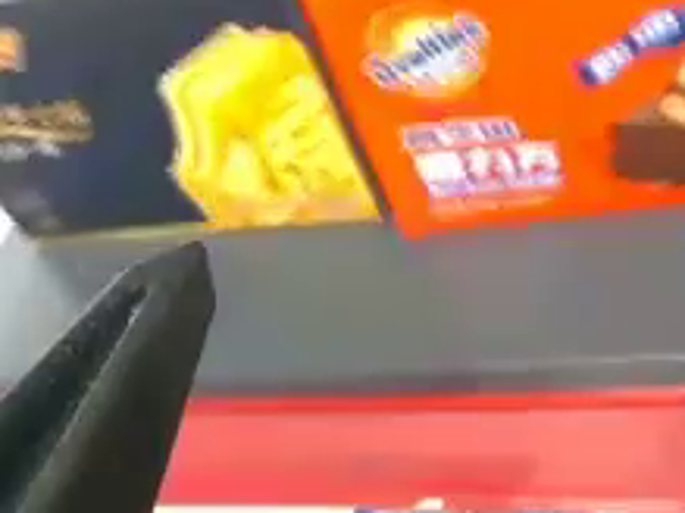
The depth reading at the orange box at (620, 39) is 292 mm.
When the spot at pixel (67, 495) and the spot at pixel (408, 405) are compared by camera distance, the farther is the spot at pixel (408, 405).
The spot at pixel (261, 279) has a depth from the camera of 385 mm.
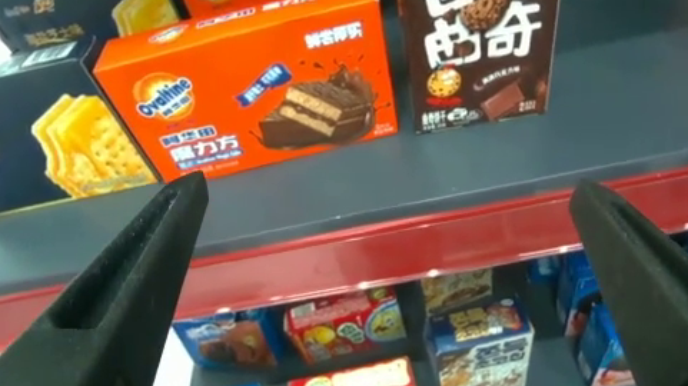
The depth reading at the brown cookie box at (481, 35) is 284 mm.
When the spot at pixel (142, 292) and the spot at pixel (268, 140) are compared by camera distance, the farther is the spot at pixel (268, 140).
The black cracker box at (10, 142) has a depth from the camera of 327 mm.
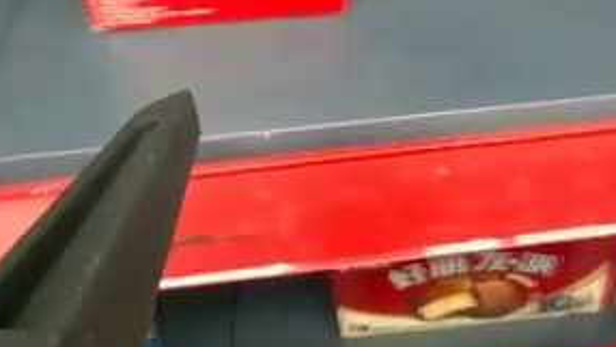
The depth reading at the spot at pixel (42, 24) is 307 mm.
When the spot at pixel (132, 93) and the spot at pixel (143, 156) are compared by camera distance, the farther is the spot at pixel (132, 93).
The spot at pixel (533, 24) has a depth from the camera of 264 mm.
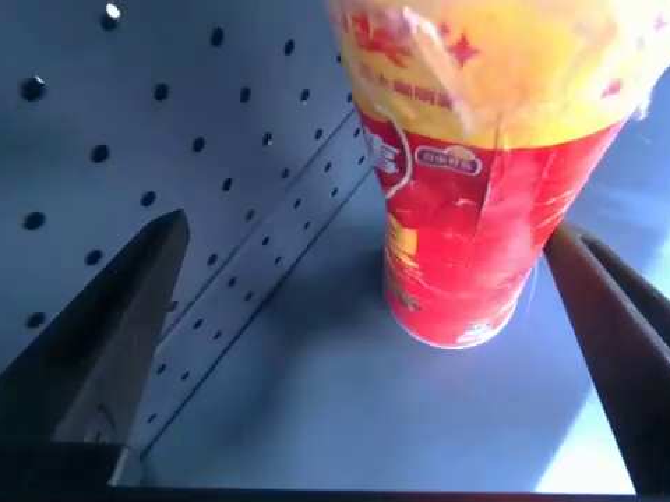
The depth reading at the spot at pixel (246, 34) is 147 mm.
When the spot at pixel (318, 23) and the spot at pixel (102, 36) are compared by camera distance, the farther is the spot at pixel (318, 23).
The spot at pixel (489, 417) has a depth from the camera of 208 mm.
